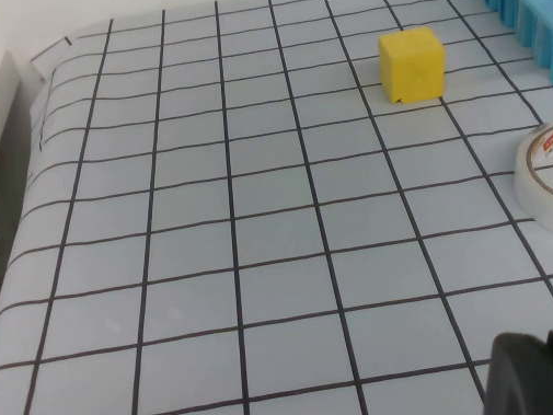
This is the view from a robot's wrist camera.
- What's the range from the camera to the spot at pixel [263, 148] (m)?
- About 0.450 meters.
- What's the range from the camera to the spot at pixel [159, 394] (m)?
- About 0.305 meters.
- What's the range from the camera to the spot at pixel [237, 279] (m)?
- About 0.356 meters.
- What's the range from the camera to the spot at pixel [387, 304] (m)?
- About 0.328 meters.
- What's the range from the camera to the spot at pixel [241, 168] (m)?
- About 0.435 meters.
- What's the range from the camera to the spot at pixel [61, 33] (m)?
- About 0.669 meters.
